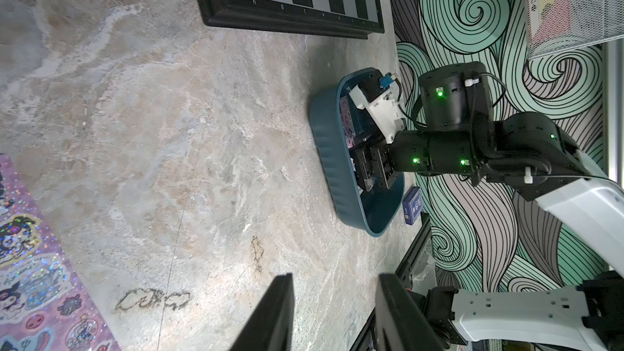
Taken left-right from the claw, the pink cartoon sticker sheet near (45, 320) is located 195 millimeters to the left.
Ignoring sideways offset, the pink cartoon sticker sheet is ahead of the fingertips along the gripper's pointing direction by 35 millimeters.
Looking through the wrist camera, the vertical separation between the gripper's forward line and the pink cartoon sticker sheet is 85 millimeters down.
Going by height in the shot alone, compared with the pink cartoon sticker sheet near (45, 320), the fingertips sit higher.
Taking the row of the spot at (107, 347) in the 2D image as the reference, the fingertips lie above it.
